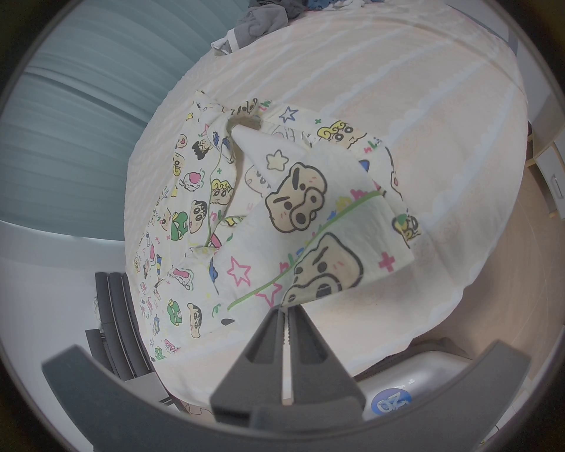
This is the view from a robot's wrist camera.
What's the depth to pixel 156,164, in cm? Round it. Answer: It's 36 cm away.
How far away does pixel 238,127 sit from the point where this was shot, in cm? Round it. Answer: Depth: 15 cm.
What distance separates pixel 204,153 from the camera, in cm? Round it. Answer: It's roughly 23 cm from the lens.
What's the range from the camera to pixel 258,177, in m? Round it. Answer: Somewhere near 0.17 m.
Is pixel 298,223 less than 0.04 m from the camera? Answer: nope
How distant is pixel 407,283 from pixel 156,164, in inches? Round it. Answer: Roughly 24 in in a straight line.
